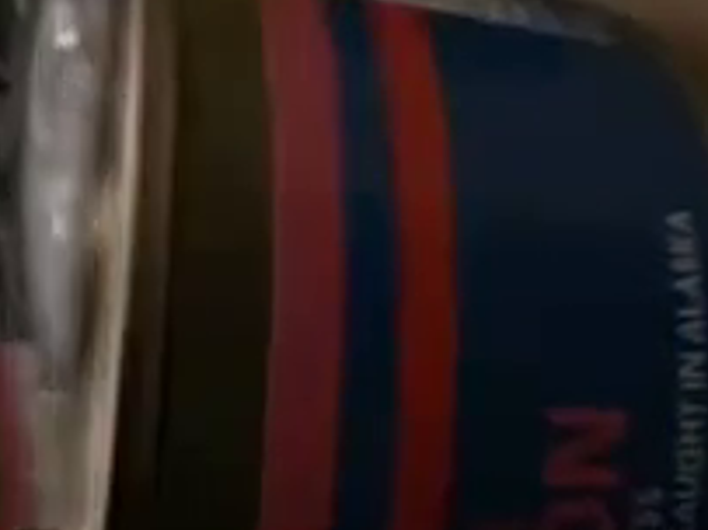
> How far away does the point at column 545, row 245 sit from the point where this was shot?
Around 8.0 cm.
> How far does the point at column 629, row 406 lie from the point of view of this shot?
Around 8.0 cm.
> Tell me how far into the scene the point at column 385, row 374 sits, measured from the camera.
Around 7.5 cm.
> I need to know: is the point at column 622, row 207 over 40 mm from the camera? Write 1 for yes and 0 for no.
1
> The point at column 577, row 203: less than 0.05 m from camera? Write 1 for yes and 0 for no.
0
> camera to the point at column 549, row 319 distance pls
Around 7.9 cm.
